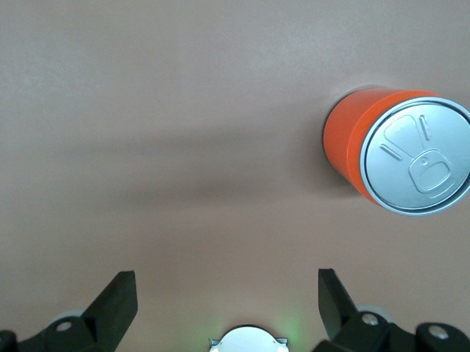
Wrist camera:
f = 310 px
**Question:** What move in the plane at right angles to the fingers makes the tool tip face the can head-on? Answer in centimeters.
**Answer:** right: 22.5; up: 4.9

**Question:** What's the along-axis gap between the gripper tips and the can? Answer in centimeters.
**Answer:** 24.7

